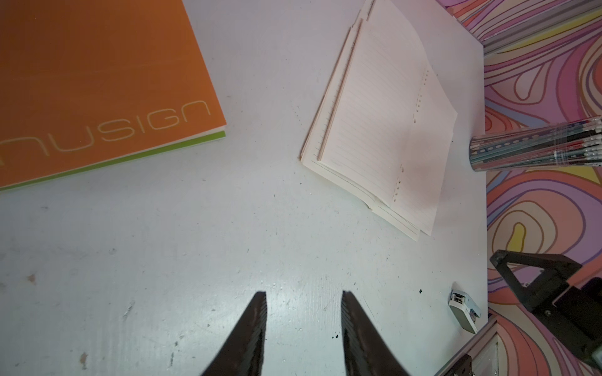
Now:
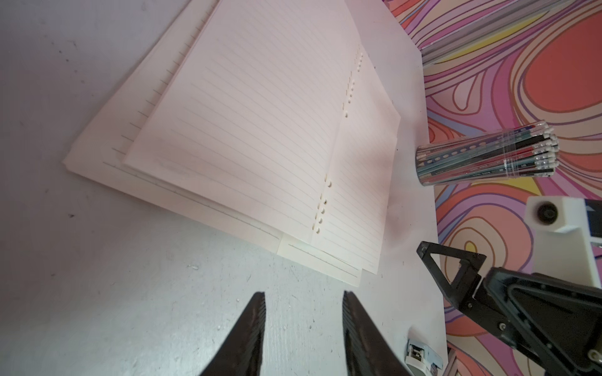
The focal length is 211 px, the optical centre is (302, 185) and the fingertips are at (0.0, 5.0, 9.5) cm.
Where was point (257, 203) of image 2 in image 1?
[367, 180]
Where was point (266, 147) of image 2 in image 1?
[371, 149]
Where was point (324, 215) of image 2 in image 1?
[398, 190]
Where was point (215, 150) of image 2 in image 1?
[350, 152]
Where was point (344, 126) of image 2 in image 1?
[413, 129]
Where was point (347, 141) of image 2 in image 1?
[415, 140]
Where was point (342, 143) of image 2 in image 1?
[411, 142]
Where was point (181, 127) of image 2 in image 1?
[336, 142]
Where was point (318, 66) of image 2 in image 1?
[398, 91]
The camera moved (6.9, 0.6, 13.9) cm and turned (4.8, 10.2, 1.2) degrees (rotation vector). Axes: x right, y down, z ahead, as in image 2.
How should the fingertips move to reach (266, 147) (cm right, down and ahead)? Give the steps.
In image 1: (371, 149)
Lens distortion: small
Without the rotation = (371, 149) rotated by (-4.8, -10.2, -1.2) degrees = (330, 167)
Parallax in x = 330 − 266 = 64 px
Pixels from centre = 330 − 302 = 28 px
Depth = (focal length × move right − pixels from centre × move ahead) / parallax = (211 × 6.9 − 28 × 13.9) / 64 = (1455.9 − 389.2) / 64 = 1066.7 / 64 = 16.7 cm
Right of the camera ≈ -2.9 cm
Down from the camera ≈ -2.8 cm
From the fingertips = (right, down, depth) − fingertips = (-2.9, -2.8, 16.7) − (0.0, 5.0, 9.5) = (-2.9, -7.8, 7.2) cm
Would closing now pinch that exact spot? no
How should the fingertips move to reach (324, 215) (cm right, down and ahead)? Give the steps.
In image 1: (398, 190)
Lens distortion: small
Without the rotation = (398, 190) rotated by (-4.8, -10.2, -1.2) degrees = (356, 205)
Parallax in x = 356 − 324 = 32 px
Pixels from centre = 356 − 302 = 54 px
Depth = (focal length × move right − pixels from centre × move ahead) / parallax = (211 × 6.9 − 54 × 13.9) / 32 = (1455.9 − 750.6) / 32 = 705.3 / 32 = 22.0 cm
Right of the camera ≈ 2.3 cm
Down from the camera ≈ 3.0 cm
From the fingertips = (right, down, depth) − fingertips = (2.3, 3.0, 22.0) − (0.0, 5.0, 9.5) = (2.3, -2.0, 12.5) cm
Would closing now pinch that exact spot? no
